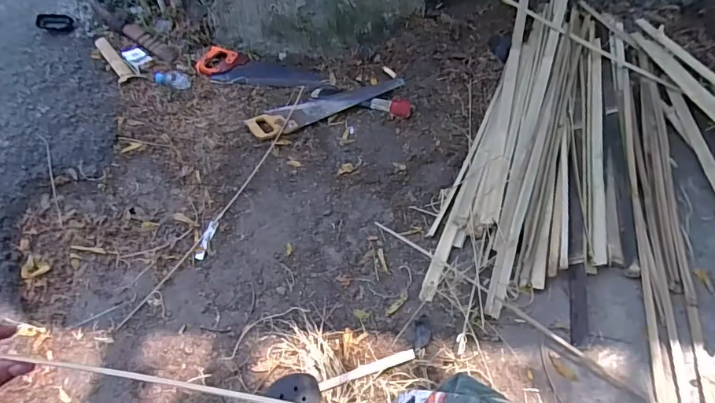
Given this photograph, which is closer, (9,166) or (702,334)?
(702,334)

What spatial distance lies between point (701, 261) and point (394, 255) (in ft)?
2.449

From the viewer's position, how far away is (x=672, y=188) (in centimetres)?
123.5

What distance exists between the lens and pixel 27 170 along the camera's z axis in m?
1.237

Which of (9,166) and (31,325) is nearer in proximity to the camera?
(31,325)

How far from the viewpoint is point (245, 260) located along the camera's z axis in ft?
3.715

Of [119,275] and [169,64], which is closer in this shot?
[119,275]

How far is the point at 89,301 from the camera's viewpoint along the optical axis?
106.2cm

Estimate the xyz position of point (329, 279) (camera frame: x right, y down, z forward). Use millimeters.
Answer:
(-68, 189, 1097)

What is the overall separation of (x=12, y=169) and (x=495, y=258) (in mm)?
1300

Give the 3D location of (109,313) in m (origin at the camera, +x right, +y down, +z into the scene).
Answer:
(-0.573, 0.259, 1.043)

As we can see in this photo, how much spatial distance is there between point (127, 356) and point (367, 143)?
2.785ft

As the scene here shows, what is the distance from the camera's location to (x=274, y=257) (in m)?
1.135

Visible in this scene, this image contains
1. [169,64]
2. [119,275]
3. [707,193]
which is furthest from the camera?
[169,64]

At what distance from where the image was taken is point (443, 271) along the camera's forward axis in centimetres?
108.1

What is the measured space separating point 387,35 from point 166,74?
2.550 feet

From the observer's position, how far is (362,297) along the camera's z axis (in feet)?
3.486

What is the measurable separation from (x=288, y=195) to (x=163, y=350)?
50.3 centimetres

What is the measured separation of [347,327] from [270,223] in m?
0.365

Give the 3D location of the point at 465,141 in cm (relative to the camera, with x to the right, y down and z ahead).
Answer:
(32.9, -18.3, 138.6)

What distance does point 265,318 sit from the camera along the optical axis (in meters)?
1.023

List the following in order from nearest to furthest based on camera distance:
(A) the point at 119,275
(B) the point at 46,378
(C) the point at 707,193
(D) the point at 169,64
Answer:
(B) the point at 46,378
(A) the point at 119,275
(C) the point at 707,193
(D) the point at 169,64

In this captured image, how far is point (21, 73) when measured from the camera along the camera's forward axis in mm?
1490
